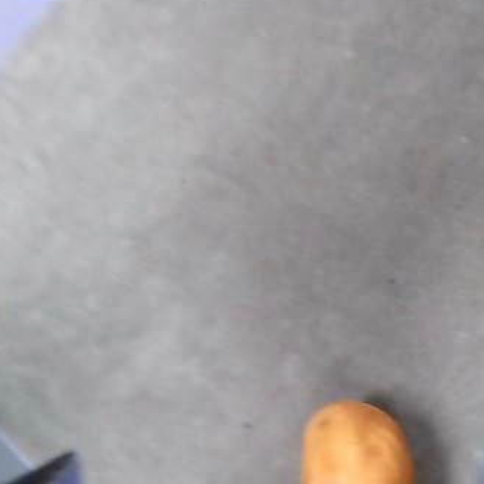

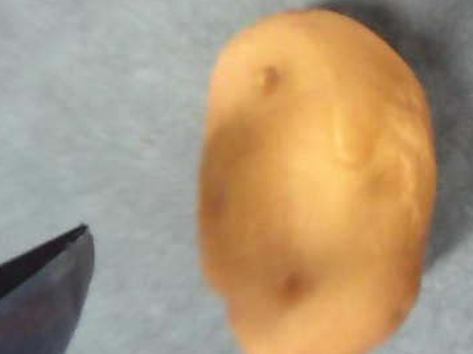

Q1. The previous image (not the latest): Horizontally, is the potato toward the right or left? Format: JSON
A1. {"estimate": "right"}

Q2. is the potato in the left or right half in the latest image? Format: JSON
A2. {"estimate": "right"}

